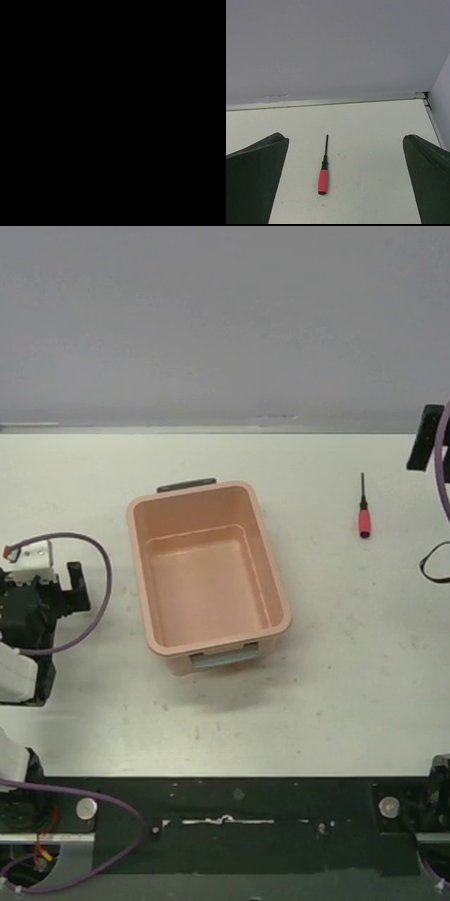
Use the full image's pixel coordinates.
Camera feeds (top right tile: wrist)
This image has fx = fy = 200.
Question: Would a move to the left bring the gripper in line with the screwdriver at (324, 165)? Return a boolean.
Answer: true

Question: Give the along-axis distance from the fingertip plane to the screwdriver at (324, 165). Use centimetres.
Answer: 13.7 cm

